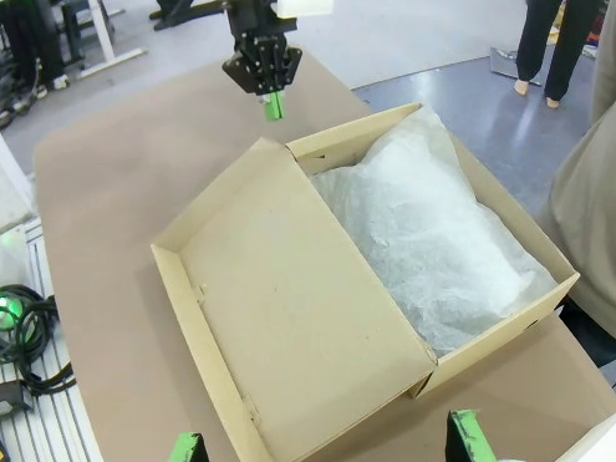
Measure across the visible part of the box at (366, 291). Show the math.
True size ≈ 33.5 cm
Edges: (286, 146), (423, 394)
Size in pixels = √((423 - 286)² + (394 - 146)²) = 283 px
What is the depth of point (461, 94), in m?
2.343
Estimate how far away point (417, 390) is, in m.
0.470
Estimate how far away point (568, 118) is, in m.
2.289
